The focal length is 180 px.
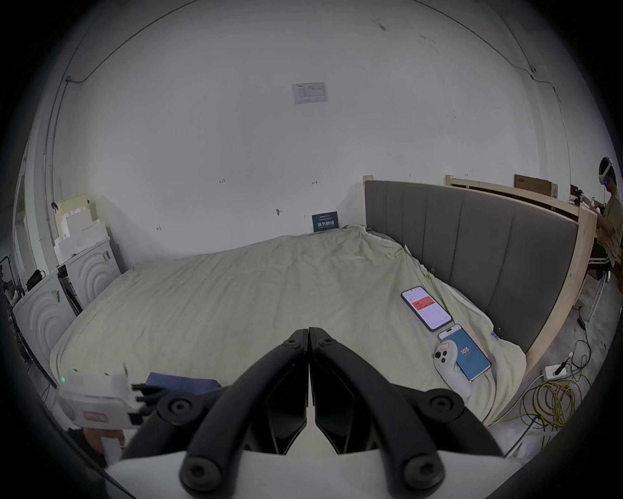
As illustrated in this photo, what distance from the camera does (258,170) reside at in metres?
1.084

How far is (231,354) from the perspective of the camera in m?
0.390

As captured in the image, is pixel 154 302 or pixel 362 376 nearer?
pixel 362 376

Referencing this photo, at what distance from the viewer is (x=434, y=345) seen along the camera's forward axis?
32.4 cm

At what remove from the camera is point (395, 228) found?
784 millimetres

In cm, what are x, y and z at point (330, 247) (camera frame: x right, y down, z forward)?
(9.0, -1.5, 90.8)

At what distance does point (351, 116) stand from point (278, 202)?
0.783 metres

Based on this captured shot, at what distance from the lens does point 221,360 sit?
37.3 centimetres

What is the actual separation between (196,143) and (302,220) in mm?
929

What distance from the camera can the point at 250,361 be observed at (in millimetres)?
373

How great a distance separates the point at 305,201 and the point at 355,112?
71.7cm

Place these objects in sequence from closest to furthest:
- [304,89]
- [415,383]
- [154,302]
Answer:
1. [415,383]
2. [154,302]
3. [304,89]

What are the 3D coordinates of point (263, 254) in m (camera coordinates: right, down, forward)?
(-0.261, 0.023, 0.977)

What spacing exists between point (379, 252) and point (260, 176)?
85.8cm

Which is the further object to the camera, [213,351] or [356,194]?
[356,194]

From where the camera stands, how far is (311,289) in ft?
1.993

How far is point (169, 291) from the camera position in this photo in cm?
69.1

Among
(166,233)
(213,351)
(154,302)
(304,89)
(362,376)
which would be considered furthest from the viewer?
(166,233)

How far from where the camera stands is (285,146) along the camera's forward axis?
1051 mm

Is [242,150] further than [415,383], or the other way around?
[242,150]

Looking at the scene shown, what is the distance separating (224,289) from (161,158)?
3.743 ft

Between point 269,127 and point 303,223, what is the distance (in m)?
0.682

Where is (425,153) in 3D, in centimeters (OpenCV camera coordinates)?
(89.3, -75.8, 113.9)
